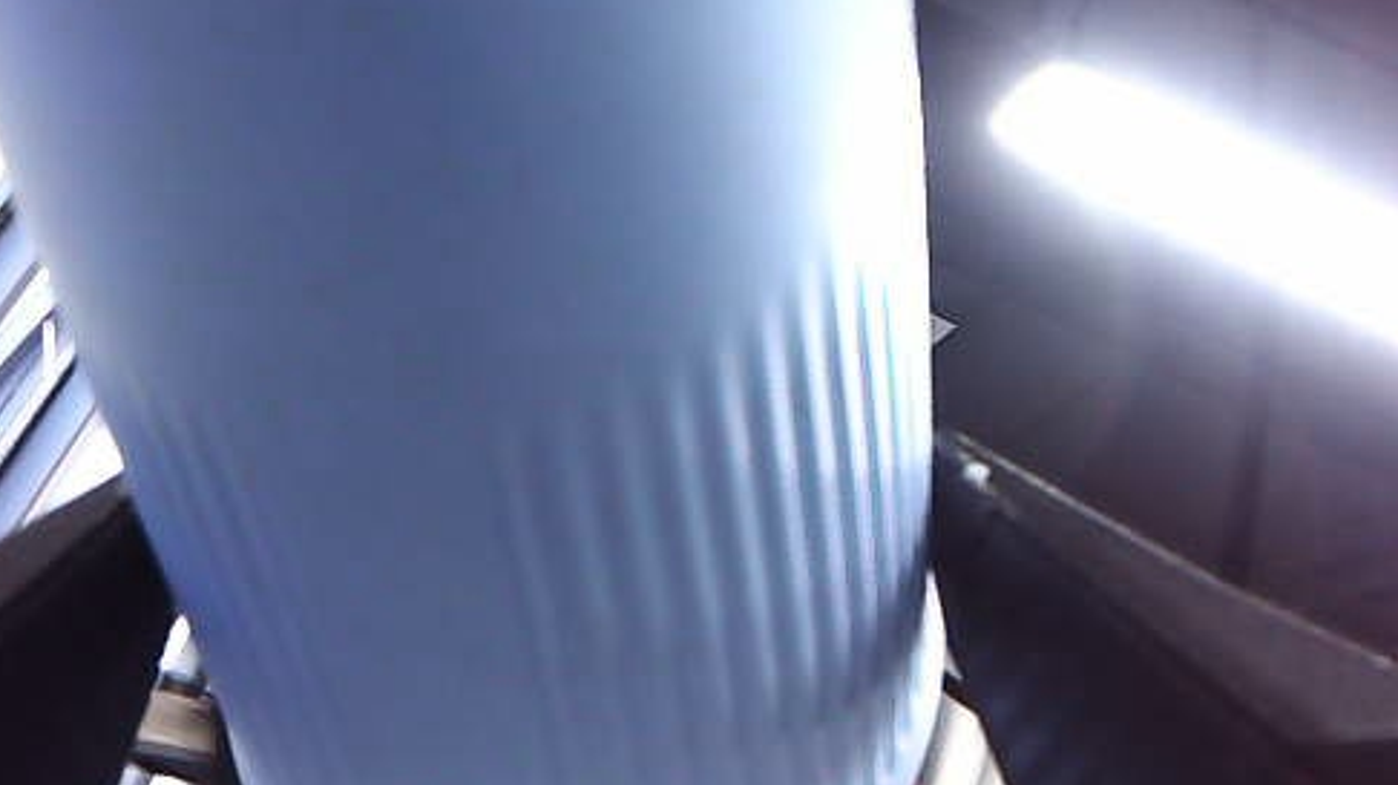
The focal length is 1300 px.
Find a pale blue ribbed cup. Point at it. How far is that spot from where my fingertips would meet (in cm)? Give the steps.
Where the fingertips would meet: at (552, 480), depth: about 13.3 cm
Pale blue ribbed cup: at (476, 185), depth: about 7.3 cm
Forward = object depth - fingertip depth = 7.3 - 13.3 = -6.0 cm
Right of the fingertips: about -0.4 cm
Down from the fingertips: about -2.9 cm
Distance = sqrt(forward^2 + right^2 + down^2) = sqrt((-6.0)^2 + (-0.4)^2 + (-2.9)^2) = 6.7 cm
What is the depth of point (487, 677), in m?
0.091
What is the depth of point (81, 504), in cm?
11.2
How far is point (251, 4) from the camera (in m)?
0.067
